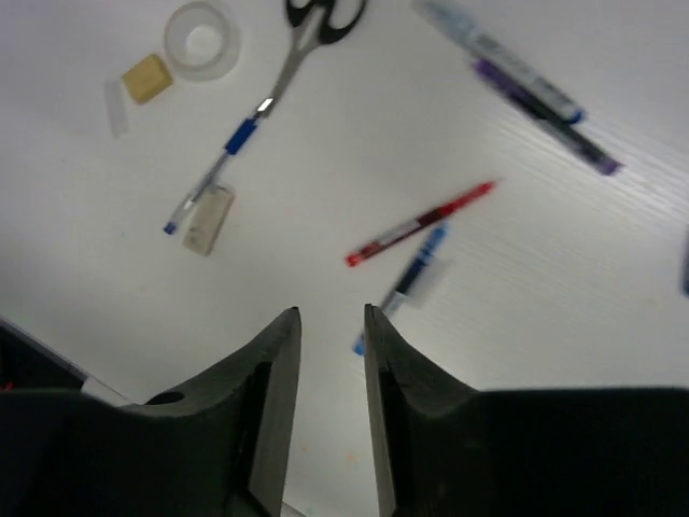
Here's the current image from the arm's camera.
Operator: Laying a cloth over one half of the frame, right or left, which half leaves the yellowish block at (145, 79) uncovered?
Robot: right
Operator: Would a rule saying the gripper must be to the right of the yellowish block at (145, 79), in the camera's view, be satisfied?
Robot: yes
